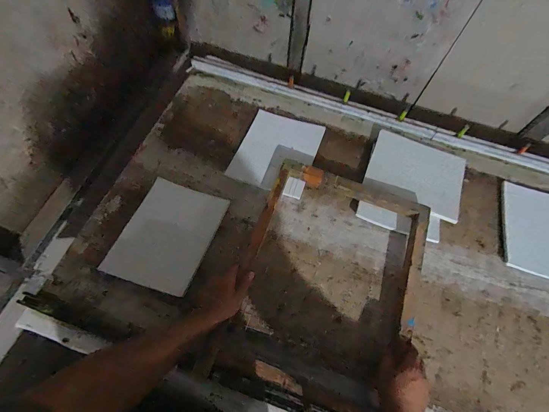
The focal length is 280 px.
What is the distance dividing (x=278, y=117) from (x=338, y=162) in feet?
0.79

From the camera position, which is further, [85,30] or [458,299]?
[85,30]

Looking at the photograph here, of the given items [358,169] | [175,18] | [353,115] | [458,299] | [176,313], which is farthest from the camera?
[175,18]

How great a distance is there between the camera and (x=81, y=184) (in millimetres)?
962

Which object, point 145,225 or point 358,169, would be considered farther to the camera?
point 358,169

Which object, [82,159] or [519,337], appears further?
[82,159]

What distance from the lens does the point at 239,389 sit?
569mm

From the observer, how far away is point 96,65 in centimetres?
95.5

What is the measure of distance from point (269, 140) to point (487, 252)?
66.6 cm

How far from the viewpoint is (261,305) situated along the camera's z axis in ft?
2.20

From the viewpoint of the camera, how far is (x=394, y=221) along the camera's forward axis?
745 millimetres

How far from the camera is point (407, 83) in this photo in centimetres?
115.5

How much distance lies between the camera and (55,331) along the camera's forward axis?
1.952 feet

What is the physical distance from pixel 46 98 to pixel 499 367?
53.80 inches

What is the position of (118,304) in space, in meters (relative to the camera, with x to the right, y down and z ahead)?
(-0.343, 0.217, 0.623)

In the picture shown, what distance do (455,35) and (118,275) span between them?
1276mm

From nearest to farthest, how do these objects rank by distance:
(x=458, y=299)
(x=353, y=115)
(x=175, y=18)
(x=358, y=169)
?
(x=458, y=299) < (x=358, y=169) < (x=353, y=115) < (x=175, y=18)

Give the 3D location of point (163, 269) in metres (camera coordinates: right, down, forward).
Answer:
(-0.263, 0.152, 0.673)

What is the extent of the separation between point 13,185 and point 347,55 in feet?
3.98

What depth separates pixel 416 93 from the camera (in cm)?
117.2

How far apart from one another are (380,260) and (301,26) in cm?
92.8

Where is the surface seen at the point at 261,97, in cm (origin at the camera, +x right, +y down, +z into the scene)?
(-4.3, -35.7, 93.3)

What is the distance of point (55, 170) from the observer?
0.88 m
